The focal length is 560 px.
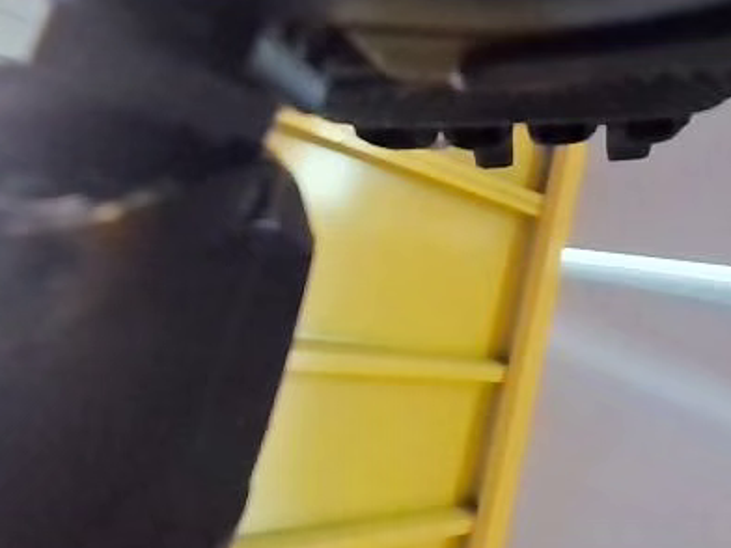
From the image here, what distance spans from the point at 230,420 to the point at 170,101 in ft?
0.113

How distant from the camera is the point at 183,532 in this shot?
0.066 metres

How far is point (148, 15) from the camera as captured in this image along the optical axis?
0.057 m

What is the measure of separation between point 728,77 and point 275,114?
0.170 ft

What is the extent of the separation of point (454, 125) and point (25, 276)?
0.054 m

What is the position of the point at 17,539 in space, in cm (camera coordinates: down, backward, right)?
(2.3, -5.6, -3.0)

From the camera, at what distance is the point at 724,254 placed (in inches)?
24.10

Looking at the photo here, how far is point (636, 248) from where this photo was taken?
2.266 ft

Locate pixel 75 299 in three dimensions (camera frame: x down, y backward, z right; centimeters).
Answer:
(0.2, -5.3, -2.4)

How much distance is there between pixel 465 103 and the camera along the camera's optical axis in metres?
0.069

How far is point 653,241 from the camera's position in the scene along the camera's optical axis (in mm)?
675

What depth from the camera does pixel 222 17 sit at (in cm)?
5.7

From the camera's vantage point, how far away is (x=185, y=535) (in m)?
0.066

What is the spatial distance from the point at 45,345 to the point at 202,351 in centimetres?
1.4

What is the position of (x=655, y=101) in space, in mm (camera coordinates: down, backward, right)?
(-22, -67, 37)

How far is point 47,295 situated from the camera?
0.173 feet
